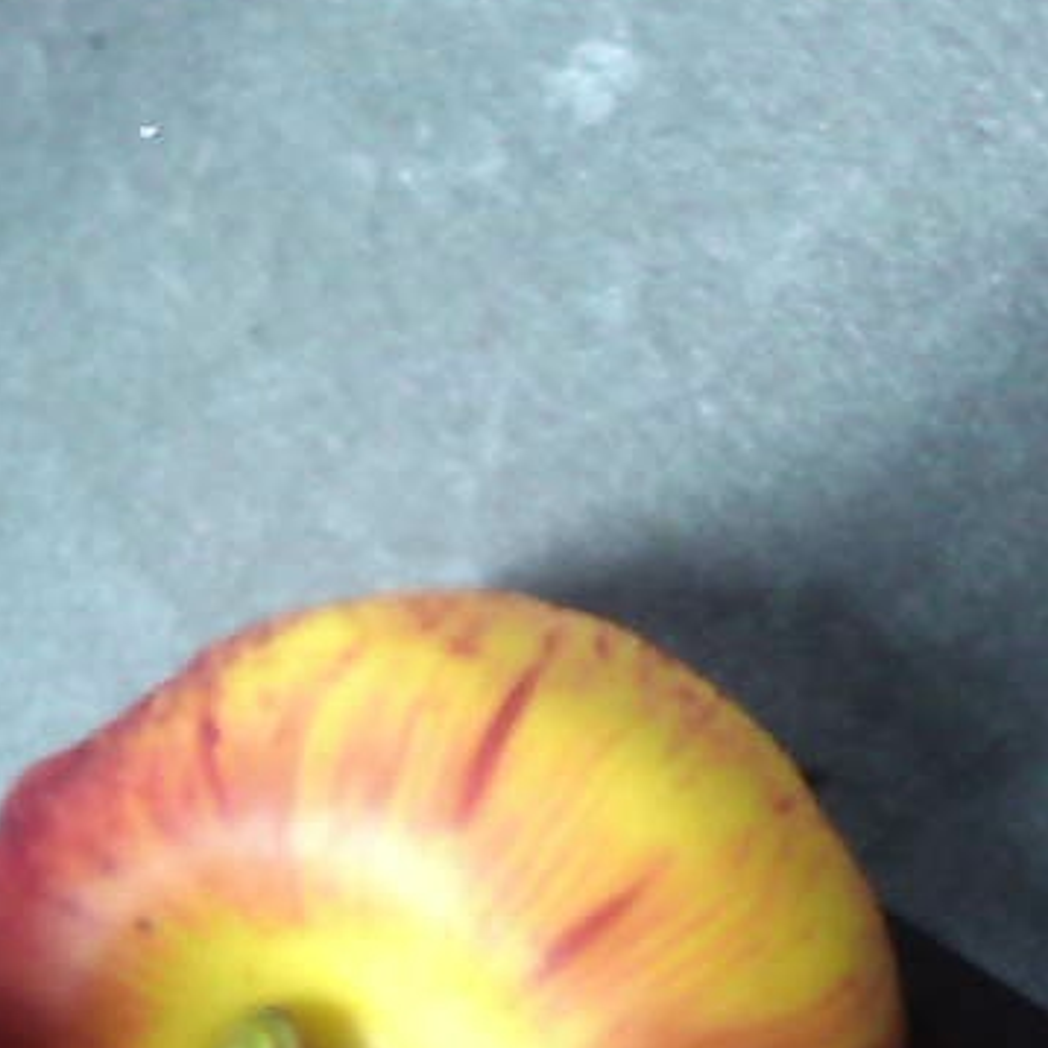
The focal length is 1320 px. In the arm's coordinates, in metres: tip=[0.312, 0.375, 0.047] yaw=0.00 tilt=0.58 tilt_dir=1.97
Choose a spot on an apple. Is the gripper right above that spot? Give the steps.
Apple: pixel (428, 993)
Spot straight below the gripper: (432, 924)
Gap right in the picture ≈ 0.011 m
Gap up in the picture ≈ 0.000 m
Picture right, in the arm's axes = (cos(yaw), sin(yaw)) = (cos(0.00), sin(0.00)) = (1.000, 0.000)
Picture up, in the arm's axes = (-sin(yaw), cos(yaw)) = (0.000, 1.000)
Move = gap right × picture right + gap up × picture up = 0.011 × (1.000, 0.000) + 0.000 × (0.000, 1.000) = (0.011, 0.000) m
Goal = tip + move = (0.312, 0.375) + (0.011, 0.000) = (0.323, 0.375) m
Length of the move = √(0.011² + 0.000²) = 0.011 m
Lined up (within 0.02 m)? 0.011 < 0.02, so yes
